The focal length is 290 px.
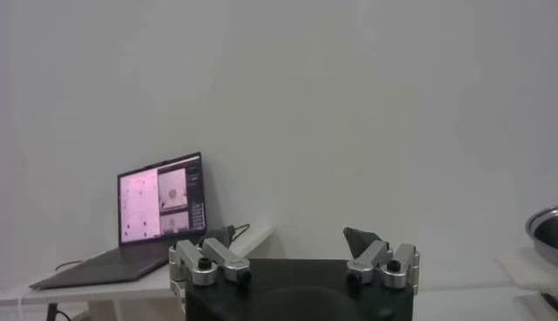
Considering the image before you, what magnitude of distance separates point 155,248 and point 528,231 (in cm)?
81.6

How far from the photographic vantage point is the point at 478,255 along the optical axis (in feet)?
2.080

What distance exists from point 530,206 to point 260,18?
0.795 metres

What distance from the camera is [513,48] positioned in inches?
23.38

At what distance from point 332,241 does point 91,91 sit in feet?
3.302

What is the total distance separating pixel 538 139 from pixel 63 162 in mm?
1504

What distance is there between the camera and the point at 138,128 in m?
0.986

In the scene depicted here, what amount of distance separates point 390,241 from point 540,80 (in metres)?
0.461

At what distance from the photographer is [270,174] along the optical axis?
31.96 inches

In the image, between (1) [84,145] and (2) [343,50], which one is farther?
(1) [84,145]

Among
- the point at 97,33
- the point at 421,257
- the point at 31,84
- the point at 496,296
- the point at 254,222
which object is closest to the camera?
the point at 496,296

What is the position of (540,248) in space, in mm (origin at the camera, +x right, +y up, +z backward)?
(293, -97, -321)

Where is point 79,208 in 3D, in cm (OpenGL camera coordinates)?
(-78.6, -18.0, -111.2)

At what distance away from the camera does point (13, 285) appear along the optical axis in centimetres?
129.7

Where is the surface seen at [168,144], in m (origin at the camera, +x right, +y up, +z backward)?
(-0.369, 0.058, -0.943)

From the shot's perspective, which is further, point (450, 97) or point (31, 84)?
point (31, 84)

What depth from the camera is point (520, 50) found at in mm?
590

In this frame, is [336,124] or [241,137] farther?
[241,137]

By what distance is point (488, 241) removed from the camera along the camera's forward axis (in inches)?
24.64

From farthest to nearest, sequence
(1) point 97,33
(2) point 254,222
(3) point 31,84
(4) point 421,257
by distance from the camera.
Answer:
(3) point 31,84 > (1) point 97,33 > (2) point 254,222 > (4) point 421,257

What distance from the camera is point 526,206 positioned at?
1.967 ft

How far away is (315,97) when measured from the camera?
2.484 feet

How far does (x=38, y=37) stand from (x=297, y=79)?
1121mm
